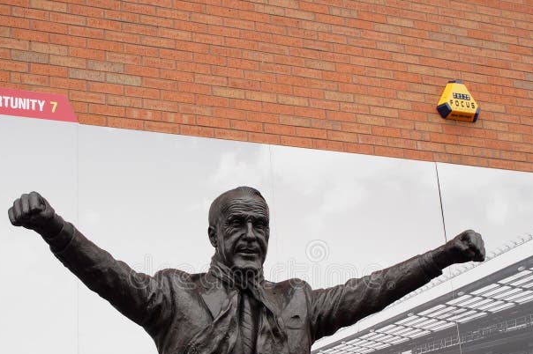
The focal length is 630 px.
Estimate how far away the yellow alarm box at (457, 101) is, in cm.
411.3
